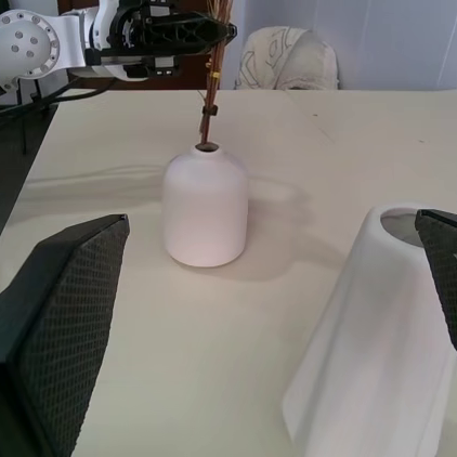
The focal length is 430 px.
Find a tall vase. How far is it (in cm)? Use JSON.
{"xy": [206, 180], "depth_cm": 33.9}
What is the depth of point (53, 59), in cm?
36.9
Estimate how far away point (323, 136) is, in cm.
64.9
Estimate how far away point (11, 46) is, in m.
0.35
